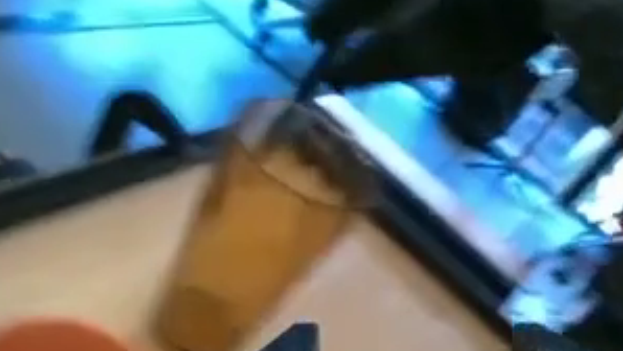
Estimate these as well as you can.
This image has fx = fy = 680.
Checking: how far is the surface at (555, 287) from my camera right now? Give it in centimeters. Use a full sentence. In this image, the depth of the surface at (555, 287) is roughly 69.5cm.
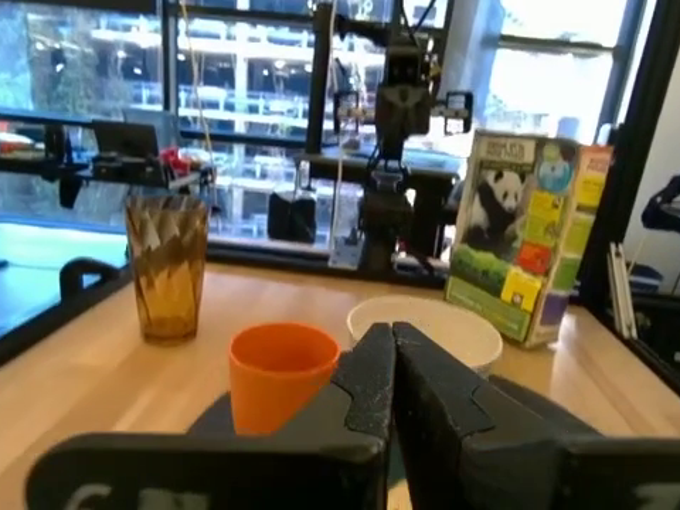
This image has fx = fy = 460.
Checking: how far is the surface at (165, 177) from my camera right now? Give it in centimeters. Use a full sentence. In this image, the depth of the surface at (165, 177) is roughly 202.6cm.
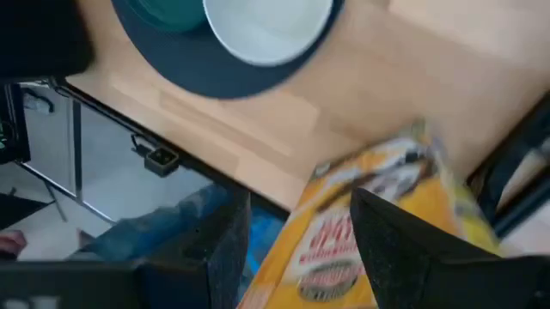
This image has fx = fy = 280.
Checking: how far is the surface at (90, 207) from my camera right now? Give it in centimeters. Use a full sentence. In this image, the depth of the surface at (90, 207) is roughly 244.6cm.
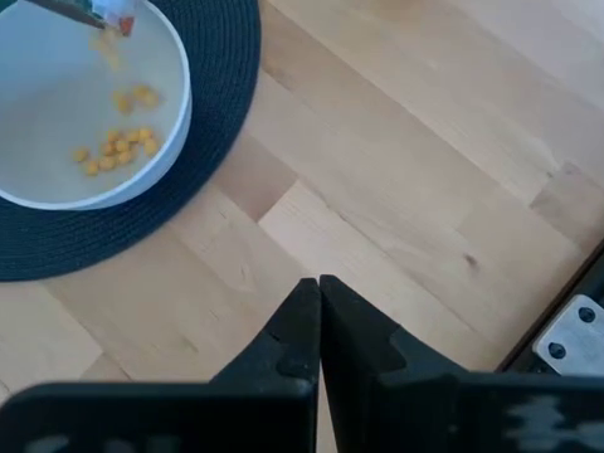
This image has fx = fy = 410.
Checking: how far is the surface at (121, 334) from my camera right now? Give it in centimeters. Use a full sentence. In this image, the depth of the surface at (121, 334) is roughly 29.2cm.
